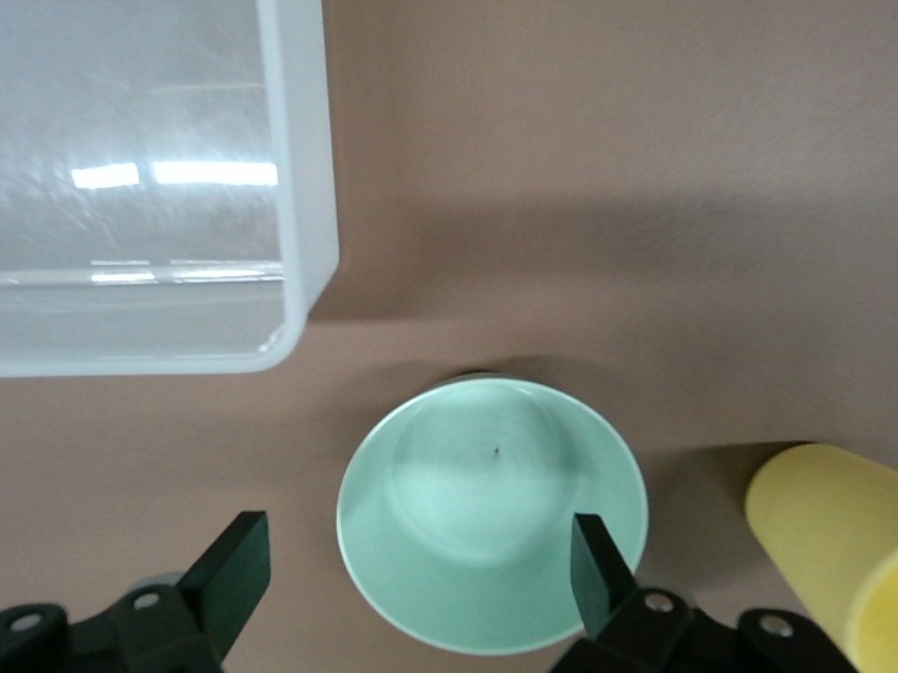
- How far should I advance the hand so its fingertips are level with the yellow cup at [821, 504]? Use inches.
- Roughly 1.9 inches.
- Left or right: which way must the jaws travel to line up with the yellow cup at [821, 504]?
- Right.
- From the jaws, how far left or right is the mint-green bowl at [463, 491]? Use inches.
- Right 0.6 inches.
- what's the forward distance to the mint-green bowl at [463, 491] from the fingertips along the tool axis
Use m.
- Roughly 0.086 meters.
